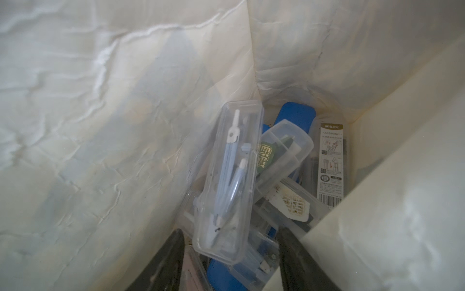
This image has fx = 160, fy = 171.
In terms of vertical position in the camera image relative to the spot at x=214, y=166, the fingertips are further down.
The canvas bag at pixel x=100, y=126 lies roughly 3.5 inches from the fingertips.
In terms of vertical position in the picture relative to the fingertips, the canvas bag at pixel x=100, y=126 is further up.
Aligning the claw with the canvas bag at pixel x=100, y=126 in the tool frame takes 2.6 inches left and 2.3 inches up.
